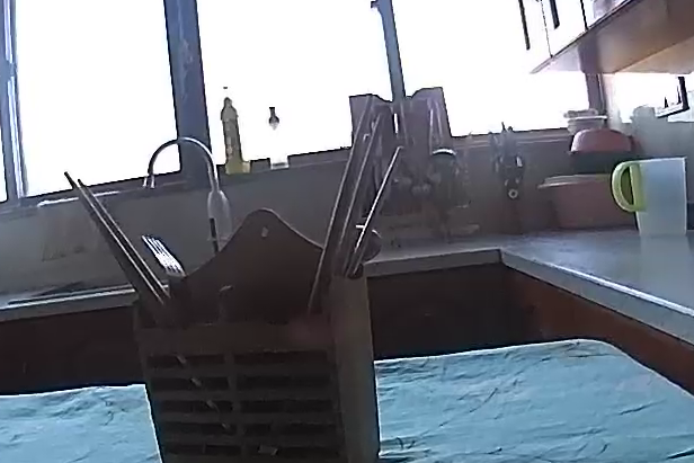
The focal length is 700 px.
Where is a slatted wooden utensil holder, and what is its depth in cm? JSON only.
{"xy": [254, 403], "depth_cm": 43.8}
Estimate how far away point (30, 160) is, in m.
2.22
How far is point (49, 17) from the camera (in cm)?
215.2
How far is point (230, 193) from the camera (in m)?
1.97
